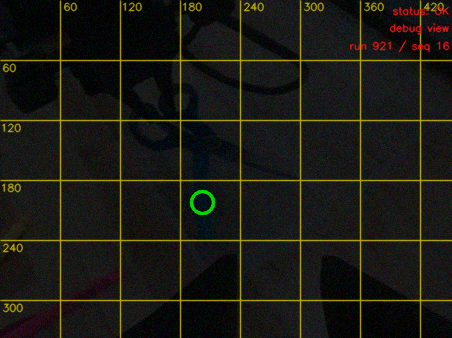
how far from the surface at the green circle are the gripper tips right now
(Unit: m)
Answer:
0.259 meters
